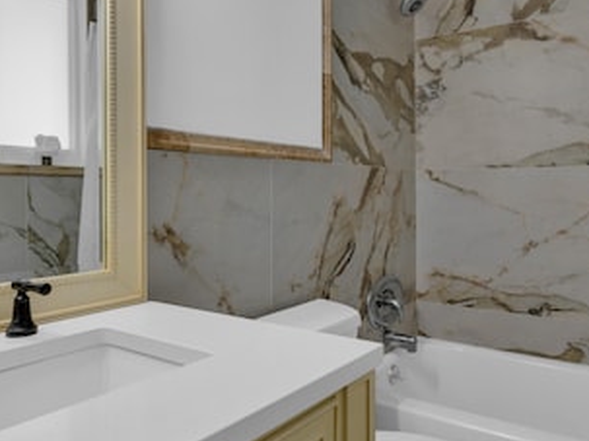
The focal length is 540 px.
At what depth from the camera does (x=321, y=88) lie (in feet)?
5.58

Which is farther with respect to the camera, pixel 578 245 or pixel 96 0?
pixel 578 245

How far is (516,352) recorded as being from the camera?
208 cm

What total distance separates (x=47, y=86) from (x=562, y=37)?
1771mm

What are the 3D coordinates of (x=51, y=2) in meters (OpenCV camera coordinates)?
(-0.45, -0.41, 1.03)

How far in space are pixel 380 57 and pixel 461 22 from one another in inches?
16.4

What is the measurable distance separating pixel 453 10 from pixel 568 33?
49 centimetres

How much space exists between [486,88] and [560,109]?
1.01 ft

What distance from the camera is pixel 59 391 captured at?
35.6 inches

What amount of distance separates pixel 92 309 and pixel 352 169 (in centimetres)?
110

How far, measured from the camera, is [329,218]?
1.79 metres

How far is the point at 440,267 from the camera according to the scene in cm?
228

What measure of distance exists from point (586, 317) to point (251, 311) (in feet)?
4.18

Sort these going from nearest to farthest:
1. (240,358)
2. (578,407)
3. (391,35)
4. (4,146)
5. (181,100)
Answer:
(240,358) → (4,146) → (181,100) → (578,407) → (391,35)

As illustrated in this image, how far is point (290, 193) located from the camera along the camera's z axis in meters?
1.62

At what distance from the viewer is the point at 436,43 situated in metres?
2.24

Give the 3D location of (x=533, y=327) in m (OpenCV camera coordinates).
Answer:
(0.94, 0.41, 2.04)

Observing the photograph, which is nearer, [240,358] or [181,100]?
[240,358]

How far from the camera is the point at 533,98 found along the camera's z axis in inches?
78.4

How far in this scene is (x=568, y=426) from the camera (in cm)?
182

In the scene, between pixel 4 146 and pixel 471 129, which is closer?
pixel 4 146

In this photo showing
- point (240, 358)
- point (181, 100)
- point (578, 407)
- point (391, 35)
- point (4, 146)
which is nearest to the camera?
point (240, 358)

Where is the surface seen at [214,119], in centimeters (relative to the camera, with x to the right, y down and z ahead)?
(-19, -25, 134)
